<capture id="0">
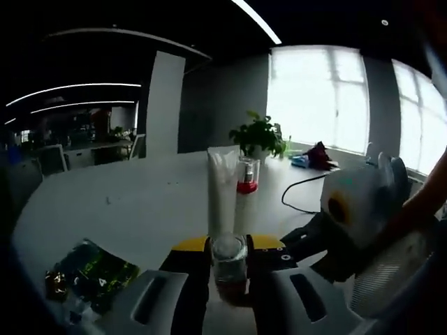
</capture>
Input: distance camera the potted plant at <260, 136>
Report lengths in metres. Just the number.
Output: 0.91
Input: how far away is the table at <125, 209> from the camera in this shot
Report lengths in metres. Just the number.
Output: 0.32
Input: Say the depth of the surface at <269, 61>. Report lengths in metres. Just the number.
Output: 2.13
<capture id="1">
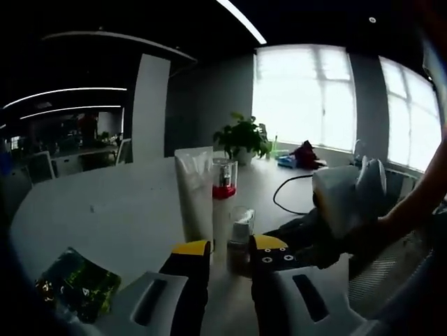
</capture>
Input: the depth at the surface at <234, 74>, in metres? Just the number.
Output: 2.43
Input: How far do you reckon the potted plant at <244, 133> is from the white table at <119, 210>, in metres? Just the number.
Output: 0.79
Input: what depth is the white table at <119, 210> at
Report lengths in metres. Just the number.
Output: 0.32
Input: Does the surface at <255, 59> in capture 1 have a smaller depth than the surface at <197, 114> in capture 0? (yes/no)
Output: yes
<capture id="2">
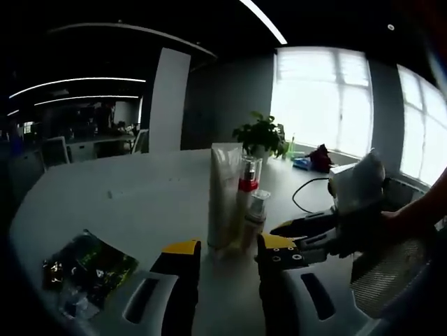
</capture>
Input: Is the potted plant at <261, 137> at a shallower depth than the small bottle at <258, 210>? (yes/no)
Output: no
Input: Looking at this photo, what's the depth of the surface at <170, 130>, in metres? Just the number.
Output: 2.68
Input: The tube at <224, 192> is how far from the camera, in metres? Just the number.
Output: 0.18
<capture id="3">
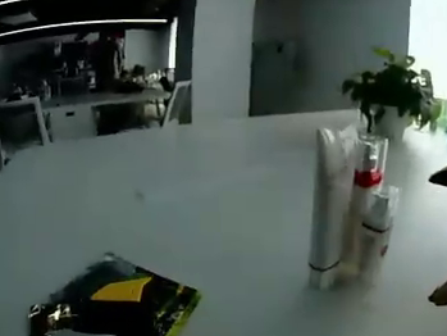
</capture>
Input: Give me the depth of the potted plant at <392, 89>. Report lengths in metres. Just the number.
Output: 0.79
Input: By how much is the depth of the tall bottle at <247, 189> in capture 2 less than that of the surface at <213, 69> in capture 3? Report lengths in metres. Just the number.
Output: 2.56
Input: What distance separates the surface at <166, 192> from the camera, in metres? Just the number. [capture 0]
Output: 0.46
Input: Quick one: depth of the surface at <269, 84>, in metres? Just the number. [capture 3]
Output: 3.54
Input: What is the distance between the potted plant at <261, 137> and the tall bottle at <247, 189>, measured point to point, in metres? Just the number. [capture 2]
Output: 0.75
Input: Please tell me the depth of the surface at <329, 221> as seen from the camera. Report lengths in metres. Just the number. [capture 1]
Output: 0.10
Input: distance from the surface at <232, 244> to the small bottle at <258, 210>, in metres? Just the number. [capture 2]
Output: 0.09
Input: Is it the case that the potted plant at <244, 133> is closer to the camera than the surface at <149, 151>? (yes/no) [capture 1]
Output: yes
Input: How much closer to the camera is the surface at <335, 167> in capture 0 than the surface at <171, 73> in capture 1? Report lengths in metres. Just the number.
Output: 2.13
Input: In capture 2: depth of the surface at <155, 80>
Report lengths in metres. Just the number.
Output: 2.13
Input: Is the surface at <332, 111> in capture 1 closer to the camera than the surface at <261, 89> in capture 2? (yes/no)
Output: yes
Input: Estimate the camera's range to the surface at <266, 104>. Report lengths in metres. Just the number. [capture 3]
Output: 3.66
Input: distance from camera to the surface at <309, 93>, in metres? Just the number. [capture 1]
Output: 1.85
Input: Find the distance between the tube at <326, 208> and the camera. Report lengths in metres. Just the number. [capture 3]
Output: 0.23
